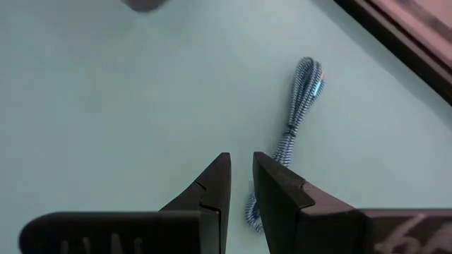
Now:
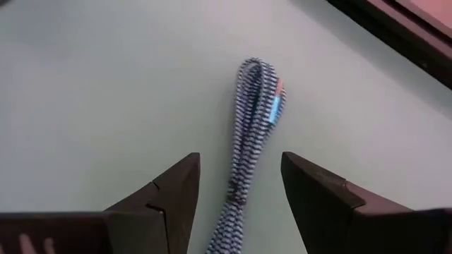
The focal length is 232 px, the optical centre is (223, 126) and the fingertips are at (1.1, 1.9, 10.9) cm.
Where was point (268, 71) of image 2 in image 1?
[317, 65]
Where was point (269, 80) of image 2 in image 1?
[317, 71]
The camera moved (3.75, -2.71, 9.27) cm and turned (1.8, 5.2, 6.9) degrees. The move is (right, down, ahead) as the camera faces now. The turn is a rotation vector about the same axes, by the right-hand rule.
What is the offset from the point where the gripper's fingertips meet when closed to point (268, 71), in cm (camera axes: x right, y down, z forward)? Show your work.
Same point in image 1: (317, 65)
Lens distortion: small, but there's too little parallax to triangulate reliably
Depth by eye ≈ 13.4 cm
Right of the camera = (x - centre x) * depth / focal length = (268 - 223) * 13.4 / 232 = 2.6 cm
Down from the camera = (y - centre y) * depth / focal length = (71 - 126) * 13.4 / 232 = -3.2 cm
From the fingertips = (right, down, depth) - fingertips = (2.6, -3.2, 13.4) - (1.1, 1.9, 10.9) = (1.5, -5.1, 2.5) cm
Between the fingers? no
